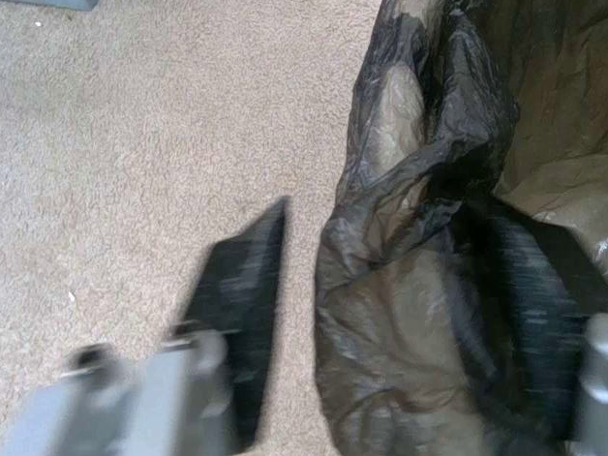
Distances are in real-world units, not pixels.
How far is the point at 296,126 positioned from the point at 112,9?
22.3 cm

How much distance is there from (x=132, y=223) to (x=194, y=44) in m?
0.143

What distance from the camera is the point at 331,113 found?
40.5 centimetres

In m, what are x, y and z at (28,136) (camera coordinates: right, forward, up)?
(-0.249, 0.446, 0.063)

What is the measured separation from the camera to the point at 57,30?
48.6 cm

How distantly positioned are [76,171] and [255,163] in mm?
159

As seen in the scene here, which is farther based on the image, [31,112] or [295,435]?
[31,112]

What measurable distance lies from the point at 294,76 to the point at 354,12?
75 mm

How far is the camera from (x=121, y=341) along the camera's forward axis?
1.210 ft

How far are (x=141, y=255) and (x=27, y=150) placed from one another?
0.146 m

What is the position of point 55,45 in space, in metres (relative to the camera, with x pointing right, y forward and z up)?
(-0.244, 0.479, 0.135)

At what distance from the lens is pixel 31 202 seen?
423mm

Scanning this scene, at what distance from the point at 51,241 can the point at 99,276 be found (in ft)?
0.175

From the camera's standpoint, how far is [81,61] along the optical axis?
468 millimetres

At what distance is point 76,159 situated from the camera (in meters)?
0.432

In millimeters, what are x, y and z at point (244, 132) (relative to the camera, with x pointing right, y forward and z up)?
(-51, 416, 63)

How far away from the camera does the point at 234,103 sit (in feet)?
1.399

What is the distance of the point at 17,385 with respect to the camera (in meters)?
0.371

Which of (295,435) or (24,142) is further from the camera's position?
(24,142)

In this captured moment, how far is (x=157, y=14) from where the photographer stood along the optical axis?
1.550 ft
